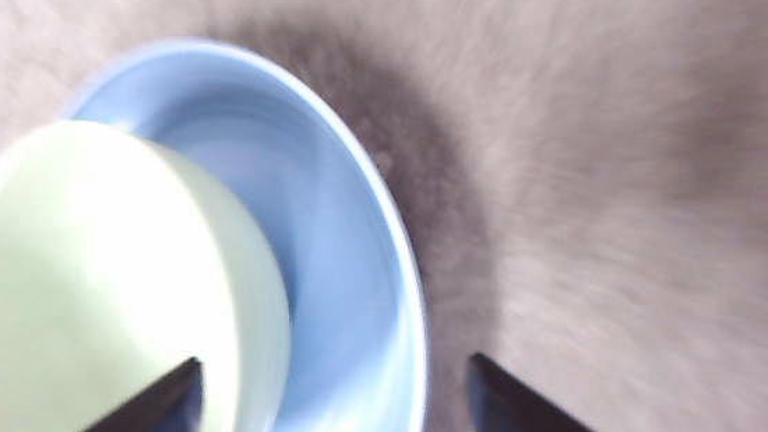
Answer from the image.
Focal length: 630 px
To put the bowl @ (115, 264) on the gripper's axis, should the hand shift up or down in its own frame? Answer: Down.
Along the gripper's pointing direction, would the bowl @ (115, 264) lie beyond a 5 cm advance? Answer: Yes.
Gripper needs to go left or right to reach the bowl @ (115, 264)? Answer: left
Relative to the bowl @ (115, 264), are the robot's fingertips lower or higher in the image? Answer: Lower.
